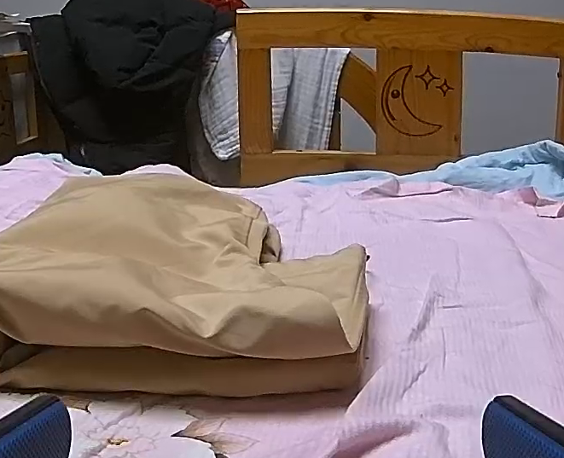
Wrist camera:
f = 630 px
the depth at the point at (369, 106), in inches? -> 48.5
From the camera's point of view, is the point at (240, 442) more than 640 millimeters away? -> No
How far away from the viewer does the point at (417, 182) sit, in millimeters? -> 784
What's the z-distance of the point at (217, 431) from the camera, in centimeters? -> 34.9
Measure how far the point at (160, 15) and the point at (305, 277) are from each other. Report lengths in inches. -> 33.5
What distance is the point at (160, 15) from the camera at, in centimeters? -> 113.7
